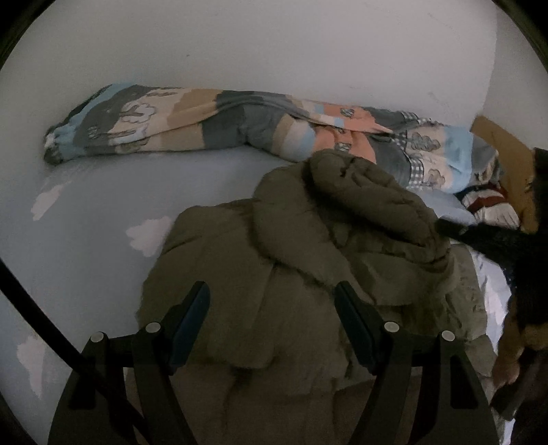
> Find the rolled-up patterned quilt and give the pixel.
(x=206, y=119)
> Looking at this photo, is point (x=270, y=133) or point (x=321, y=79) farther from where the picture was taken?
point (x=321, y=79)
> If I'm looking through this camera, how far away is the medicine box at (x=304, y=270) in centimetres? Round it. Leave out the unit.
Not found.
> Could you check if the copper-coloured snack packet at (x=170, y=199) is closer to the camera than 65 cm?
Not in frame.
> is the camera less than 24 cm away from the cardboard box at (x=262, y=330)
No cardboard box visible.
